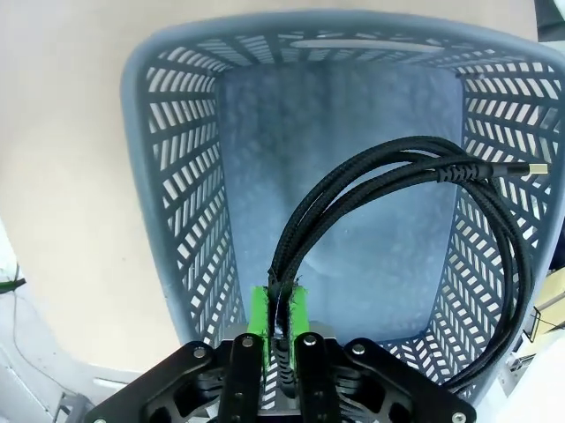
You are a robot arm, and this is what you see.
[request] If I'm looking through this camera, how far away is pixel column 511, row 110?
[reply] Pixel column 511, row 110 sits about 16.5 cm away.
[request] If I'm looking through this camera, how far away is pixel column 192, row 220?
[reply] Pixel column 192, row 220 sits about 18.6 cm away.
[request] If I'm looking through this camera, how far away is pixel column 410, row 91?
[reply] Pixel column 410, row 91 sits about 22.4 cm away.
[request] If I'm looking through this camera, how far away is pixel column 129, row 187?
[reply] Pixel column 129, row 187 sits about 26.8 cm away.
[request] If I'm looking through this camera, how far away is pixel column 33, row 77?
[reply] Pixel column 33, row 77 sits about 21.9 cm away.
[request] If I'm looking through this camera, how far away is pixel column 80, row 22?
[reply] Pixel column 80, row 22 sits about 20.2 cm away.
